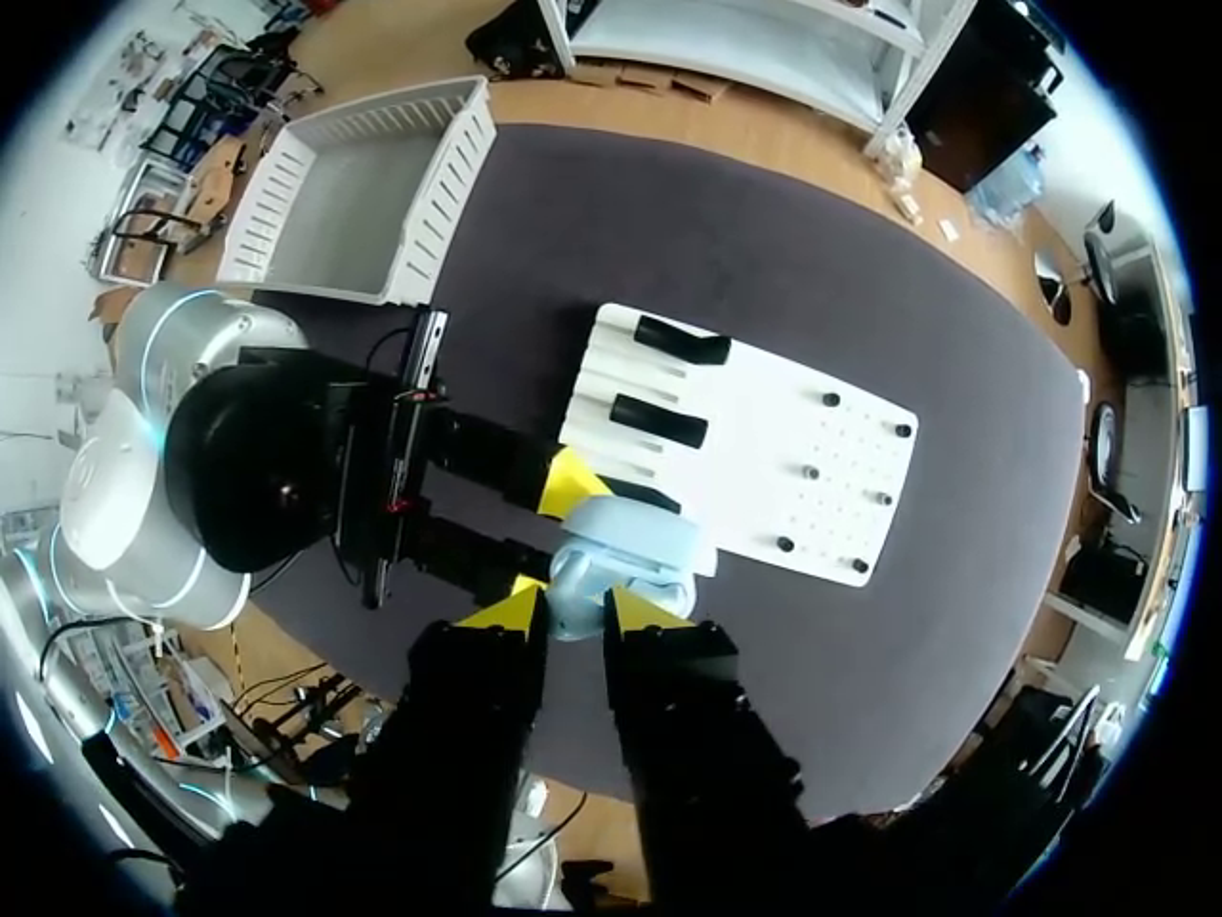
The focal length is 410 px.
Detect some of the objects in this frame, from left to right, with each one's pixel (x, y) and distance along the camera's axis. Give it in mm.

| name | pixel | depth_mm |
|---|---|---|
| white plastic basket | [363, 201] | 355 |
| white pegboard | [800, 469] | 288 |

